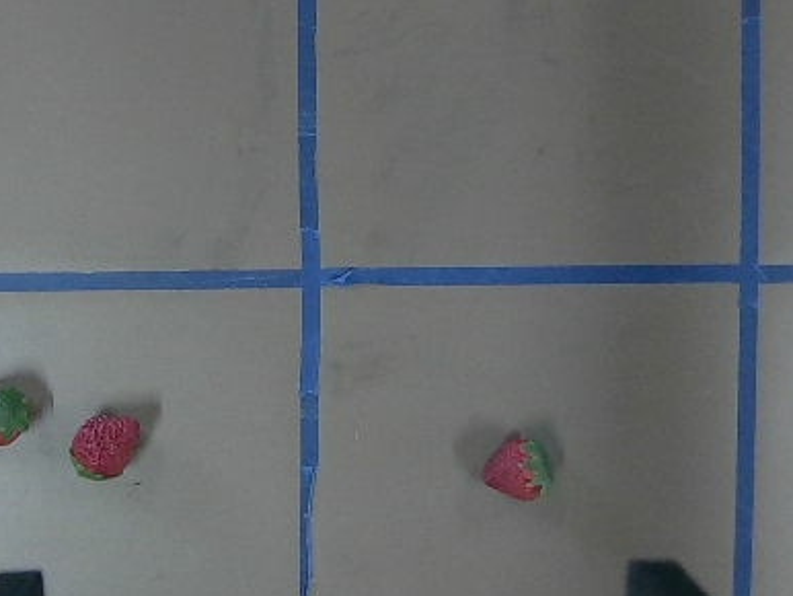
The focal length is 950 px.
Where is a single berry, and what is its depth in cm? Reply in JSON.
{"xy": [516, 465], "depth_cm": 49.2}
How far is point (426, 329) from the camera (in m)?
0.512
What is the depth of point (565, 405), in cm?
51.6
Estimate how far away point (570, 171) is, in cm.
50.9
